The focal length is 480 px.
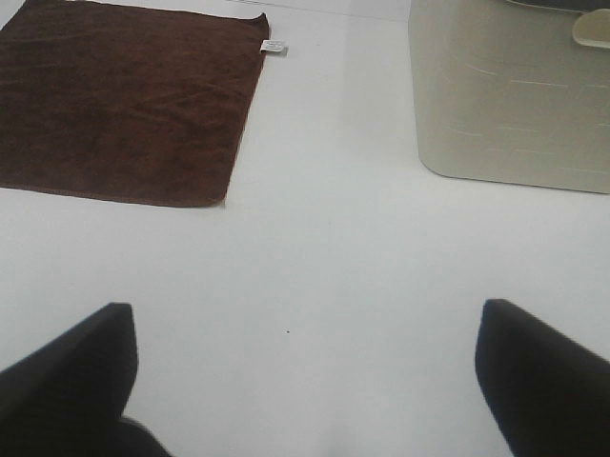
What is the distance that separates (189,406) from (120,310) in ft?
0.846

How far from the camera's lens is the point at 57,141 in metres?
0.493

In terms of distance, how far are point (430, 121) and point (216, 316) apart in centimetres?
27.0

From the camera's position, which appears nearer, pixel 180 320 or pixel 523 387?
pixel 523 387

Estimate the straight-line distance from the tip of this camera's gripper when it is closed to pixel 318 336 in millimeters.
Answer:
264

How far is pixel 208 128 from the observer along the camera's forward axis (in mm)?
518

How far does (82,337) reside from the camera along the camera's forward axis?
0.316 ft

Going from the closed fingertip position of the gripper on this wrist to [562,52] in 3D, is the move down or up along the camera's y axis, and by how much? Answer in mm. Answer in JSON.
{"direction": "up", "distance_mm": 149}

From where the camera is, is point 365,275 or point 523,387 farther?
point 365,275

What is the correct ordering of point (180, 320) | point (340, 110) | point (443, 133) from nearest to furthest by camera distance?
point (180, 320)
point (443, 133)
point (340, 110)

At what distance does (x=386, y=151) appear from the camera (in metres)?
0.512

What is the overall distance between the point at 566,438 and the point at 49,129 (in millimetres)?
536

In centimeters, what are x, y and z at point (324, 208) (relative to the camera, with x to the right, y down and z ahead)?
(1.9, -0.3, 45.8)

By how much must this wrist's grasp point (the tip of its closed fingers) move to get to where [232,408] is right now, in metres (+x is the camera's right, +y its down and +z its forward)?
(-0.052, 0.108, 0.218)

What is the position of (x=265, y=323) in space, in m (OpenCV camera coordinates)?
(-0.032, 0.089, 0.380)

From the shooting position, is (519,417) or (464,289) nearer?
(519,417)

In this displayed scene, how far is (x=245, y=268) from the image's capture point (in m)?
0.411

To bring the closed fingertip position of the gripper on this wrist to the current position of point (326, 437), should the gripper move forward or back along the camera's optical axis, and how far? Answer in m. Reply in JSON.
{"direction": "forward", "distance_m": 0.210}

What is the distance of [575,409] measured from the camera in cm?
8.3

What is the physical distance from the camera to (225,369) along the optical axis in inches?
14.01

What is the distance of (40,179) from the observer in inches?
18.12

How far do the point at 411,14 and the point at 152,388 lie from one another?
552 mm

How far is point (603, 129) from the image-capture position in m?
0.410

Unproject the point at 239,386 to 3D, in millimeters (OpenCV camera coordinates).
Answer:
(-48, 127, 349)

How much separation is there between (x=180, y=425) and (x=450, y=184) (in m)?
0.330

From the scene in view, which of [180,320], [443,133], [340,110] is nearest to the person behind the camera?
[180,320]

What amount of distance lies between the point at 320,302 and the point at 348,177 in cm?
14.6
